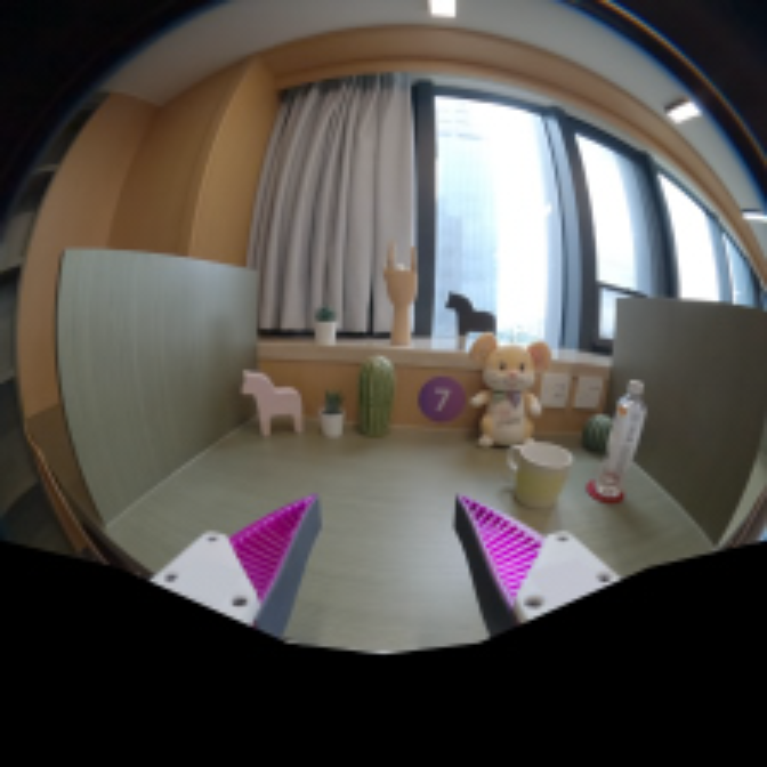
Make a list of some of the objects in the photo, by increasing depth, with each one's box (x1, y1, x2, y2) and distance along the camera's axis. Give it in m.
- clear glass bottle: [592, 380, 647, 500], 0.369 m
- yellow mug: [507, 442, 572, 510], 0.394 m
- round green cactus: [582, 414, 613, 455], 0.579 m
- mouse plush toy: [469, 332, 551, 449], 0.605 m
- pink horse figurine: [240, 370, 301, 435], 0.653 m
- green cactus: [360, 356, 394, 438], 0.662 m
- small potted plant: [318, 390, 346, 438], 0.679 m
- green cactus: [325, 390, 342, 414], 0.683 m
- green cactus: [315, 305, 336, 322], 0.752 m
- small potted plant: [315, 305, 336, 346], 0.753 m
- black horse figurine: [445, 291, 496, 336], 0.759 m
- wooden hand model: [384, 243, 418, 346], 0.779 m
- gray curtain: [247, 75, 414, 332], 0.916 m

